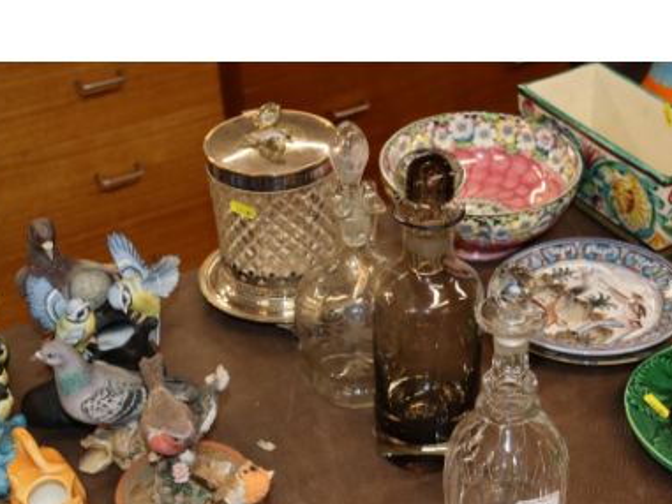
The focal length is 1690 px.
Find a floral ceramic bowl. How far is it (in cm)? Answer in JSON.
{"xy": [496, 175], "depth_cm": 183.2}
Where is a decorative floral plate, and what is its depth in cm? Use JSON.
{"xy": [600, 296], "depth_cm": 167.9}
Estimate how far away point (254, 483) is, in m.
1.401
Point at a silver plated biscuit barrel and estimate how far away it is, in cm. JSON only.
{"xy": [268, 210], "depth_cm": 162.5}
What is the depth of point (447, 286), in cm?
147.7
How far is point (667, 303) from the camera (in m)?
1.659
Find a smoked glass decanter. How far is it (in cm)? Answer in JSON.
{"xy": [427, 316], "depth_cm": 148.9}
